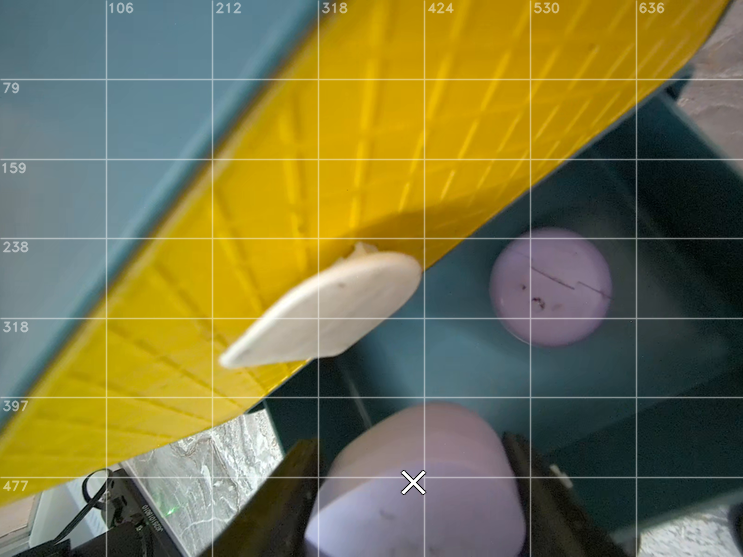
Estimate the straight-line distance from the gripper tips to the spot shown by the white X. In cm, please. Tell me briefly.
3.2 cm in a straight line.
